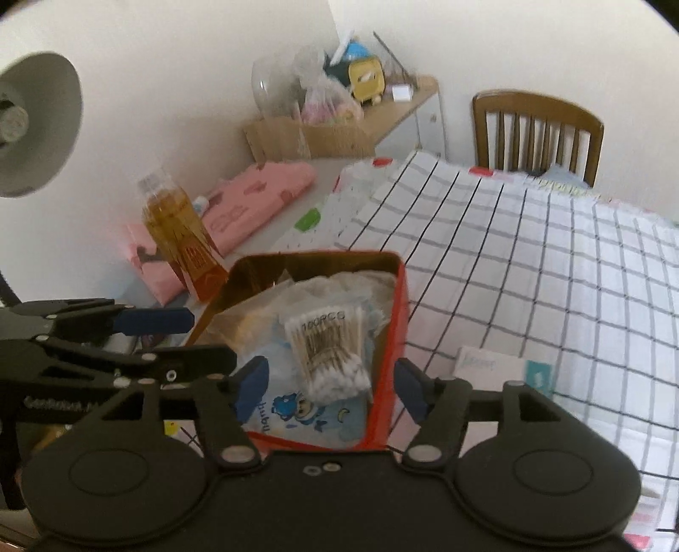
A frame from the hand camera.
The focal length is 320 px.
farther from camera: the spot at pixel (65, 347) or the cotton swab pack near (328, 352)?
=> The cotton swab pack near (328, 352)
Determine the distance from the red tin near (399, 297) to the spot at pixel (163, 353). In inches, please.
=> 7 in
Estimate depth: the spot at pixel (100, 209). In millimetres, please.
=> 487 mm
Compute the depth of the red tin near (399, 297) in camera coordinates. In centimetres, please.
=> 25 cm
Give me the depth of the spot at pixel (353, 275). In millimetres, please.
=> 293 mm
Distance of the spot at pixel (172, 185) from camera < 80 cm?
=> Yes
